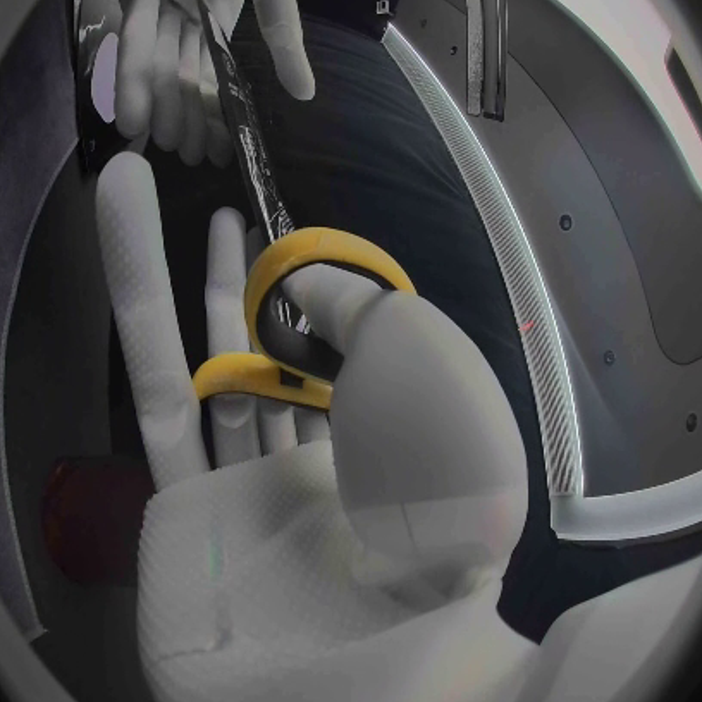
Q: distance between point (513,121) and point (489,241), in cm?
64.5
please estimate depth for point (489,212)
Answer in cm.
124.3
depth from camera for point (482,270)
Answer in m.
1.213
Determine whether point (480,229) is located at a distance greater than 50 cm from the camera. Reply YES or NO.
YES
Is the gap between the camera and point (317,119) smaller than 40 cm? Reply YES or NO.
NO
